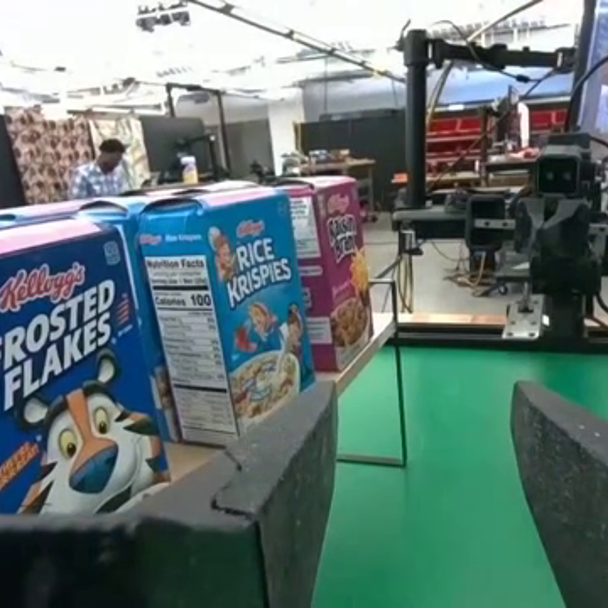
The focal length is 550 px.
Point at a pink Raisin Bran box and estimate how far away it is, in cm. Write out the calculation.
Pixel: (328, 233)
Endpoints: (315, 177), (352, 359)
Apparent size = sqrt((352 - 315)**2 + (359 - 177)**2) = 186 px
Actual size ~ 12.4 cm
Depth = focal length * actual size / apparent size = 550 * 12.4 / 186 = 36.7 cm
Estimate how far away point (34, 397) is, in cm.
15.6
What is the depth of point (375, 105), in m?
5.206
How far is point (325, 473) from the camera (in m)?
0.091
